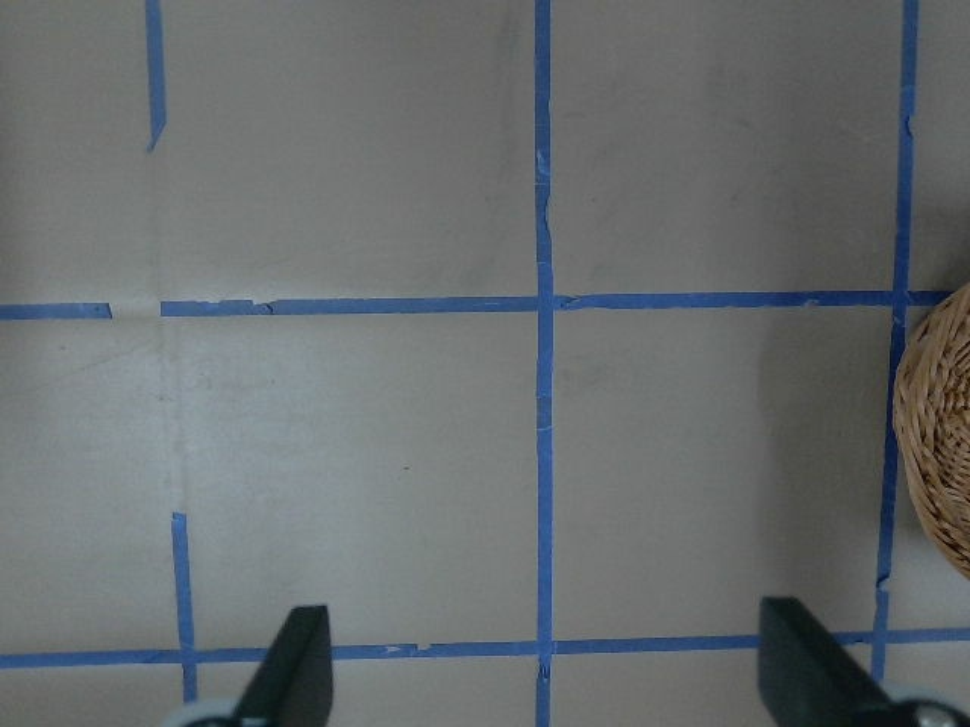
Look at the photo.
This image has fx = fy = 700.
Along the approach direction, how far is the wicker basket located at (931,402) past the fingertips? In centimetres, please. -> 24.6 cm.
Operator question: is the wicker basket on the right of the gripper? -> Yes.
